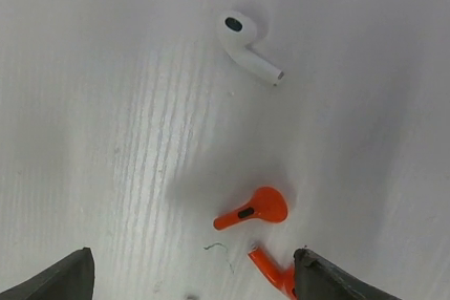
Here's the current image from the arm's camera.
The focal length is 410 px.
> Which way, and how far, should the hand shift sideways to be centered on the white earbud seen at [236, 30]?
right 15mm
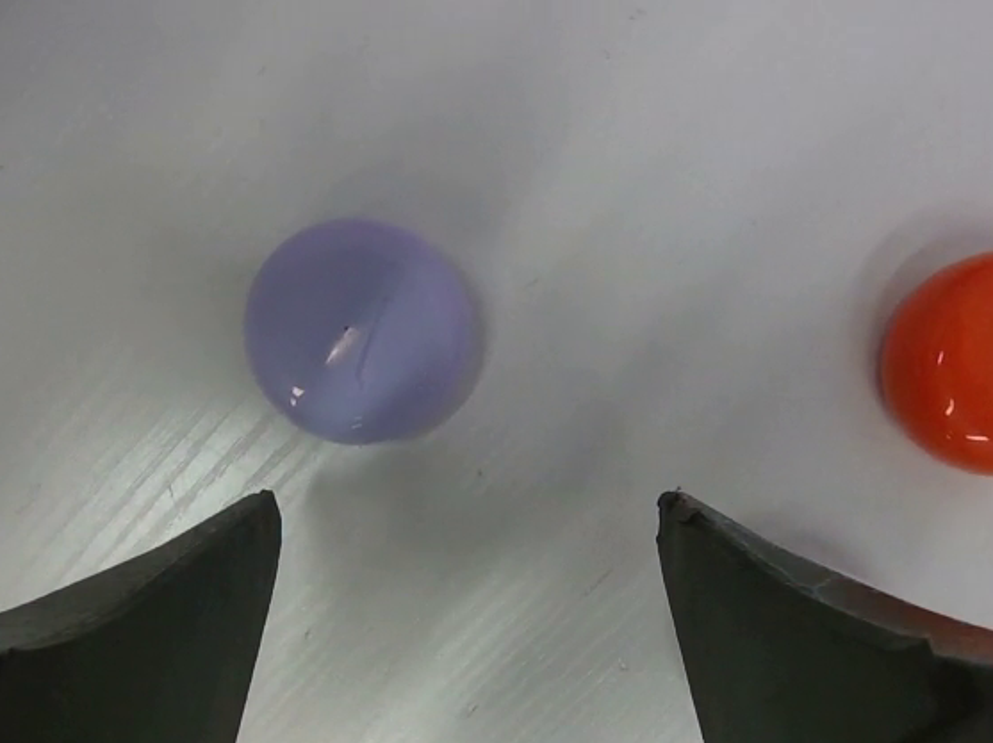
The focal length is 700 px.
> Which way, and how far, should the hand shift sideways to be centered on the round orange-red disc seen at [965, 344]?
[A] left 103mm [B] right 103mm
B
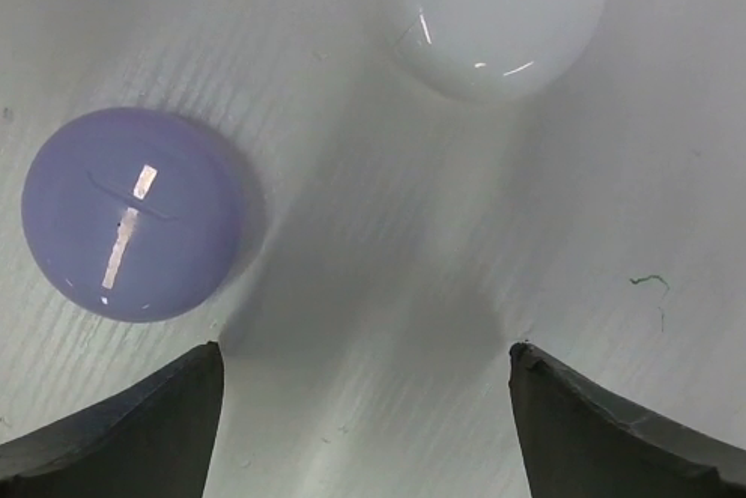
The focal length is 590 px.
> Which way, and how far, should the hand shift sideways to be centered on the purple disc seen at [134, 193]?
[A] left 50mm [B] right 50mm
A
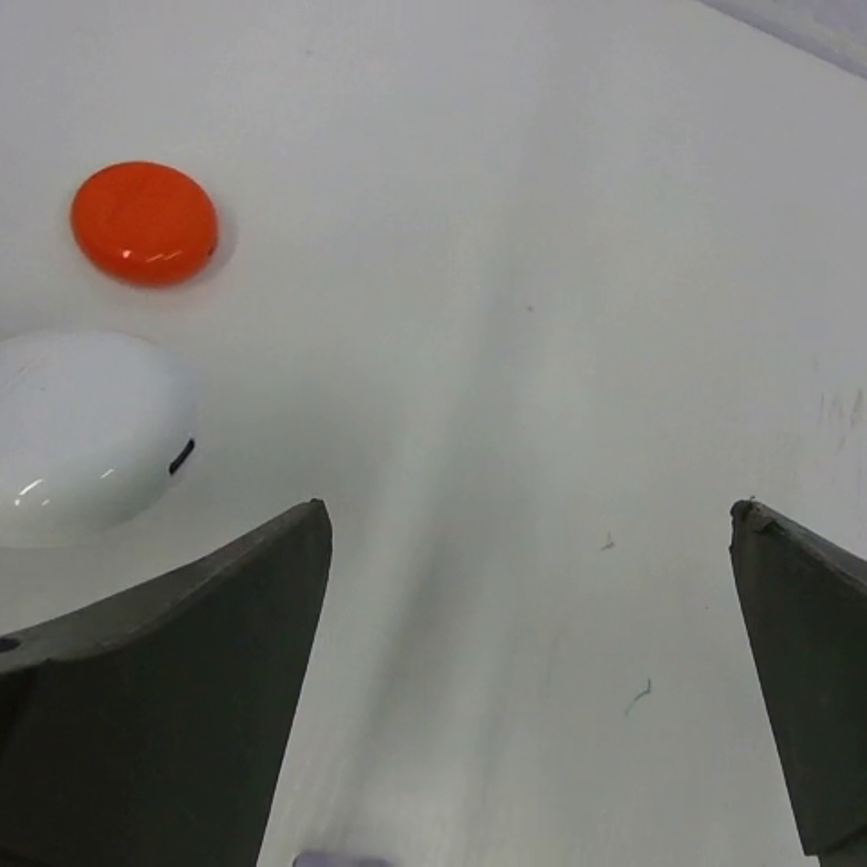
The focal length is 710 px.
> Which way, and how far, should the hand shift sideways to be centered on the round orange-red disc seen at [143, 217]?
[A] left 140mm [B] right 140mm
A
